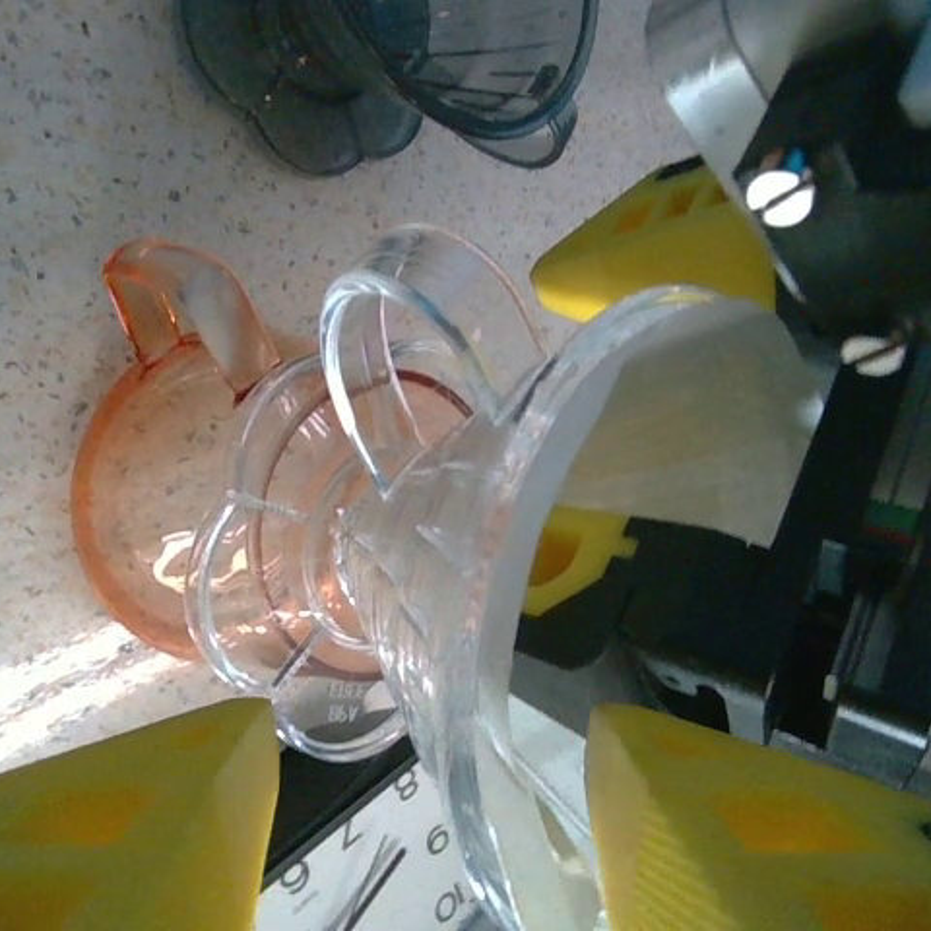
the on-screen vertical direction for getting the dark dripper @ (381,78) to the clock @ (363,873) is down
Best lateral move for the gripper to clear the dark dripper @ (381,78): right.
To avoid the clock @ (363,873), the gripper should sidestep right.
